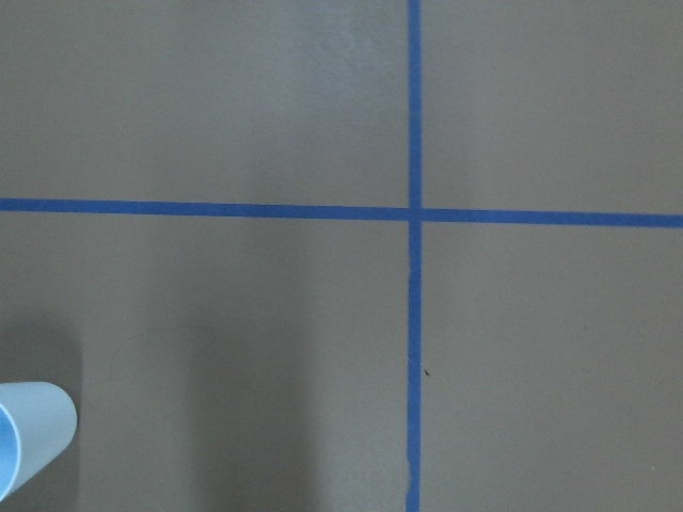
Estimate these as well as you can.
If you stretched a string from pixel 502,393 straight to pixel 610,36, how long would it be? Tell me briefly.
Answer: It comes to 295 mm.
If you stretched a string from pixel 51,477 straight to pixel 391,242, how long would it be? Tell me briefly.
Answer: It comes to 314 mm.
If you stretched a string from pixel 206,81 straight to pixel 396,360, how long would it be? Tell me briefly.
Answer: It comes to 265 mm.
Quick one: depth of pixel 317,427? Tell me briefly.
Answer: Close to 373 mm.
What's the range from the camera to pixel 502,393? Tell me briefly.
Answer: Pixel 502,393 sits about 374 mm away.
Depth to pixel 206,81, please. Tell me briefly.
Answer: Looks like 391 mm.
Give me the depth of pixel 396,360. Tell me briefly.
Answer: Somewhere near 376 mm.
